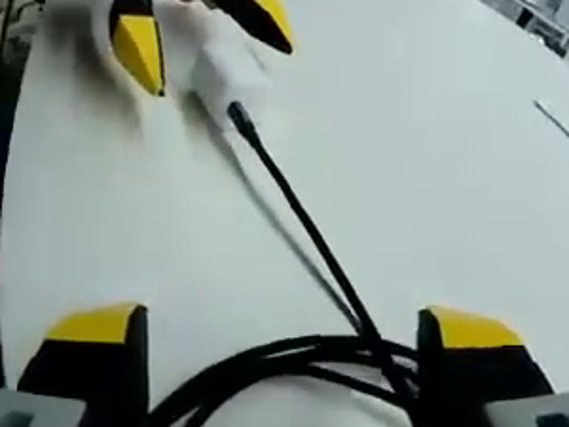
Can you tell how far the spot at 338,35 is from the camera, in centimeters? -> 39.8 centimeters
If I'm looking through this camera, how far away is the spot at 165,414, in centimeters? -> 11.7 centimeters
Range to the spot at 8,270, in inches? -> 5.2 inches
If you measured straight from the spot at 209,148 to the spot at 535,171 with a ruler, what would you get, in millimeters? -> 292 millimeters
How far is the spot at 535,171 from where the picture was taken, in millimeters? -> 318 millimeters
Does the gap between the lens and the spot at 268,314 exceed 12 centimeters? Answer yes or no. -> Yes
